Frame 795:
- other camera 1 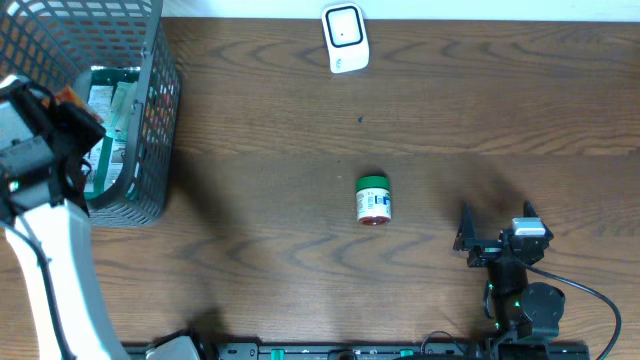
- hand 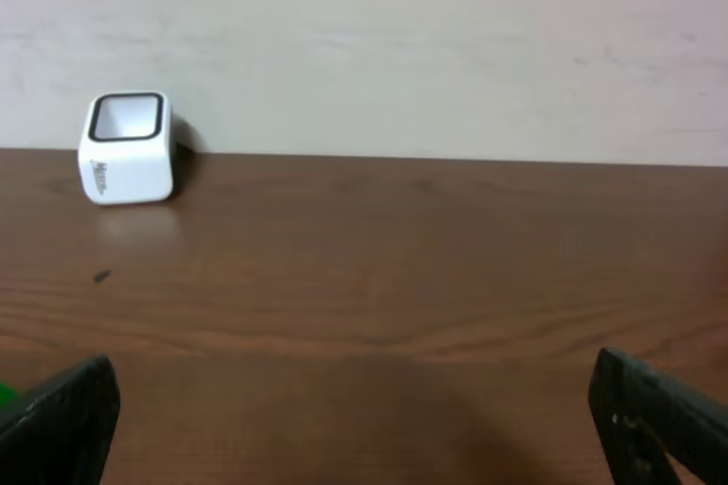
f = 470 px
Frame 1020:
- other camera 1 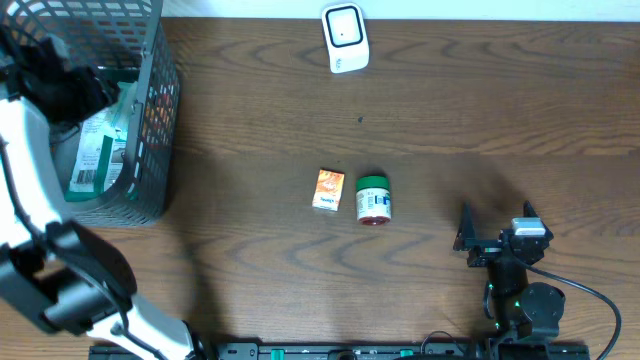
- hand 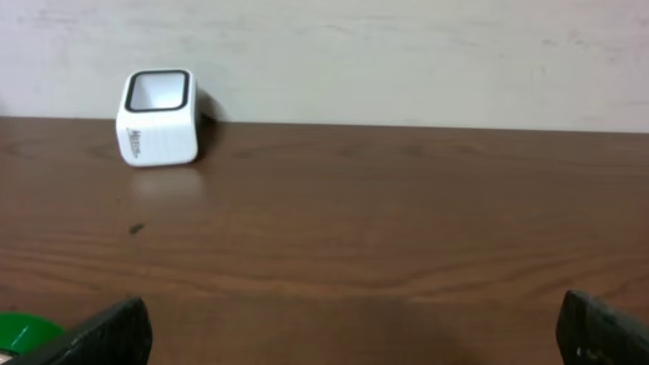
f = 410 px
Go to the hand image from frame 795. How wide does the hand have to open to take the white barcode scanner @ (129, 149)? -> About 9.0 cm
